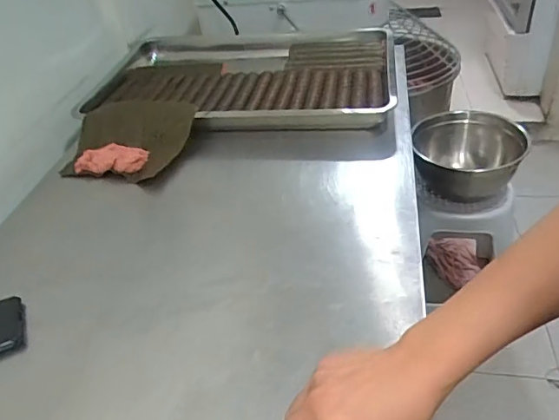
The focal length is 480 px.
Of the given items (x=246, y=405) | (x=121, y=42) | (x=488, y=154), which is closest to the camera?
(x=246, y=405)

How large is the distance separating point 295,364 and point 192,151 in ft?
1.48

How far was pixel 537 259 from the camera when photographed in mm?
319

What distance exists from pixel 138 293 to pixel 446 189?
0.81 m

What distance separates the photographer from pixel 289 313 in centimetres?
54.0

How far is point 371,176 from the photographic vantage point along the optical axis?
72.8cm

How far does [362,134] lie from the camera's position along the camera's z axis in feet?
2.68

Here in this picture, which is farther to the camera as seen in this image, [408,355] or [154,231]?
[154,231]

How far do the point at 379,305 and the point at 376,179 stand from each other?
0.799 feet

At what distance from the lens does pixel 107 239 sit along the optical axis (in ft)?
2.19

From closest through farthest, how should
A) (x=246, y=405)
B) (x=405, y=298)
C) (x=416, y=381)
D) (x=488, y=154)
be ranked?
1. (x=416, y=381)
2. (x=246, y=405)
3. (x=405, y=298)
4. (x=488, y=154)

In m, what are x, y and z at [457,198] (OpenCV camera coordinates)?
(0.443, -0.029, 1.200)

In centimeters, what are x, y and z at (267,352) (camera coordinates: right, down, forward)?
(-1.2, 14.9, 50.6)

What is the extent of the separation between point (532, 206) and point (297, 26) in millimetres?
1156

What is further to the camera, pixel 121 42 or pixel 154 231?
pixel 121 42

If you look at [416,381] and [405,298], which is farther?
[405,298]

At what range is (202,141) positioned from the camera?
0.83 meters

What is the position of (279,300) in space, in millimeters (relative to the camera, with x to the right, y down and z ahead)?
(0, 104, 555)

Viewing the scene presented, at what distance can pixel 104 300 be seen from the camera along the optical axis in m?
0.59

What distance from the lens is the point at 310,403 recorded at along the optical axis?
324 mm

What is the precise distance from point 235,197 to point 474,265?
1.16 meters

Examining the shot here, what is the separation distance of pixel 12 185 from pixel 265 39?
0.62 m

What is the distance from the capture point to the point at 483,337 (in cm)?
32.0
